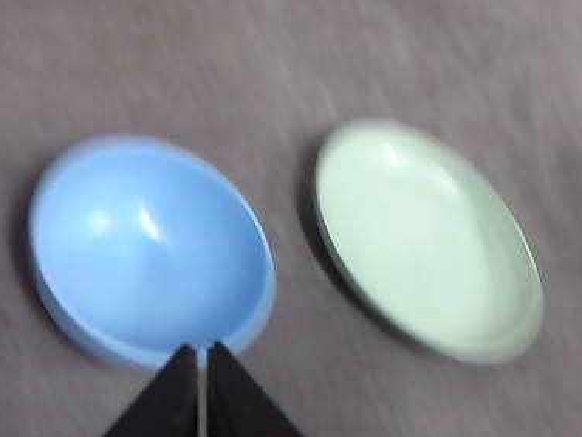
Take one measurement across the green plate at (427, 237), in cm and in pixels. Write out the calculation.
Actual size ~ 20.7 cm
Edges: (323, 141), (528, 346)
Size in pixels = sqrt((528 - 323)**2 + (346 - 141)**2) = 290 px
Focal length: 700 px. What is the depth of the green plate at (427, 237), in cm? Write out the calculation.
Depth = focal length * actual size / size in pixels = 700 * 20.7 / 290 = 50.0 cm
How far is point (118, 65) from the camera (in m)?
0.512
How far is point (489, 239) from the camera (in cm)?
57.3
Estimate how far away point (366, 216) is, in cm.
53.5
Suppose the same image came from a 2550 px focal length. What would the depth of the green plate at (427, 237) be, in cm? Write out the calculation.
Depth = focal length * actual size / size in pixels = 2550 * 20.7 / 290 = 182.0 cm
